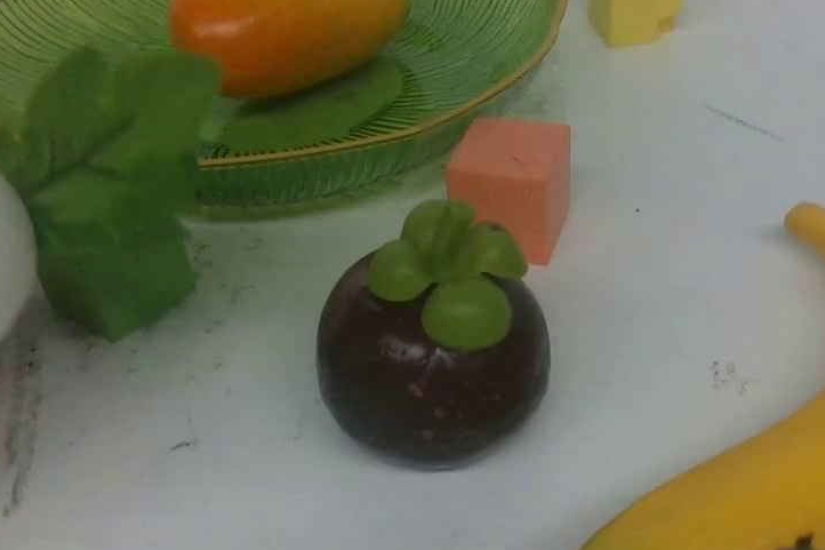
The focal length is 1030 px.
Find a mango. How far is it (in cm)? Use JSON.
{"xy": [288, 13], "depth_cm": 42.0}
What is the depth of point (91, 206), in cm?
29.4
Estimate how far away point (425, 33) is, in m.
0.483
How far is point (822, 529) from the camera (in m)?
0.240
